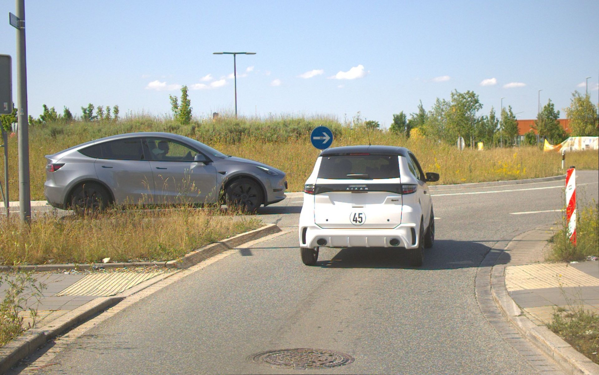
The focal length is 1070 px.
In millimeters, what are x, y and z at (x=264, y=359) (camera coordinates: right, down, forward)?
(-239, 1270, 7788)

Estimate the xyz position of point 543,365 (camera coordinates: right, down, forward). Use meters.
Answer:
(1.74, 1.28, 7.55)

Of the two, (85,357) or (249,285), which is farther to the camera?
(249,285)

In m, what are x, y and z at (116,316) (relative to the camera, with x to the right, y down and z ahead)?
(-1.65, 1.19, 9.72)

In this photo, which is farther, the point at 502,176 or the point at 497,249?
the point at 502,176

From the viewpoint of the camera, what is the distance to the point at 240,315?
9.94 m

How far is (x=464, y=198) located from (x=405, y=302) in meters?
13.0

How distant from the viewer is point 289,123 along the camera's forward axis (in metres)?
33.7

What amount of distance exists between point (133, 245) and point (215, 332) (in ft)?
15.8

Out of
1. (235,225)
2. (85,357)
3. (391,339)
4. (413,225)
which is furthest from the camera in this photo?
(235,225)

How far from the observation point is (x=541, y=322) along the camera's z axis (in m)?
9.09

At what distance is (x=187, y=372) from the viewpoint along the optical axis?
289 inches

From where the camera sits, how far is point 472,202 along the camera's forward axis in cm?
2238

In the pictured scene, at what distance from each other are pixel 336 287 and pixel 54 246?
12.7ft

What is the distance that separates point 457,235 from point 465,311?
648cm

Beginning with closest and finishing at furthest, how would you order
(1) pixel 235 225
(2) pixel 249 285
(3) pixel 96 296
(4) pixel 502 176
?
(3) pixel 96 296, (2) pixel 249 285, (1) pixel 235 225, (4) pixel 502 176

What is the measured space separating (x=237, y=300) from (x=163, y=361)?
315 centimetres

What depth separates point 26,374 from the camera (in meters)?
7.27

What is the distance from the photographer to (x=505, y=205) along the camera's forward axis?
21374 millimetres

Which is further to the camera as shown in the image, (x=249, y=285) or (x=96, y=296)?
(x=249, y=285)

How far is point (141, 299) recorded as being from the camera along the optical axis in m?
10.8

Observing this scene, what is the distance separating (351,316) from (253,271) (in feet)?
10.5

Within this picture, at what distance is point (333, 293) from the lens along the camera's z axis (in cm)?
1111
